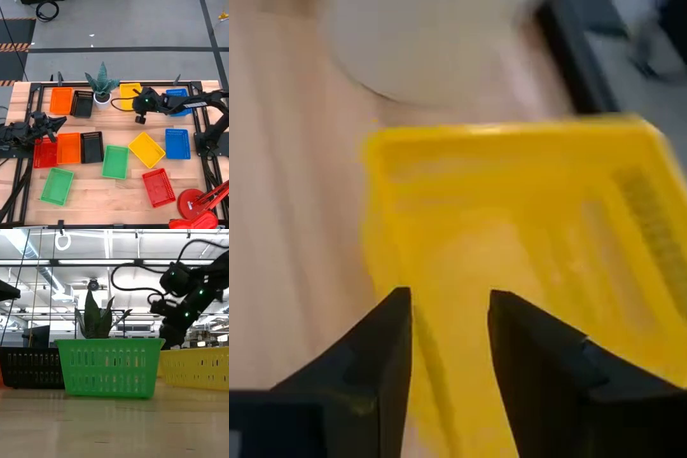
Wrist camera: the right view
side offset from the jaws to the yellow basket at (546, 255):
5.8 cm right.
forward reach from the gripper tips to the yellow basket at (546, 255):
10.5 cm.
